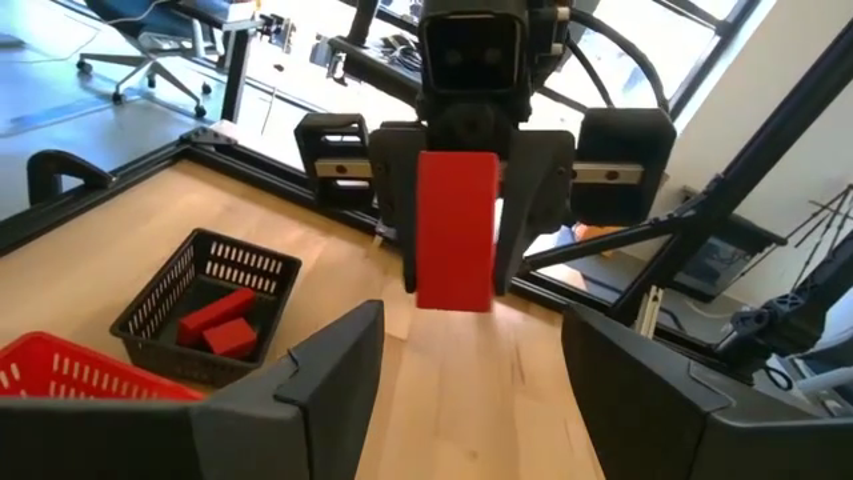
Operator: Would you say the red block is less than 11 centimeters from the gripper's fingertips?
Robot: yep
Operator: How much left-right adjustment before the fingers are lined up with the black basket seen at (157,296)?
Robot: left: 25.6 centimeters
Operator: Quick one: depth of the black basket?
Robot: 38.5 centimeters
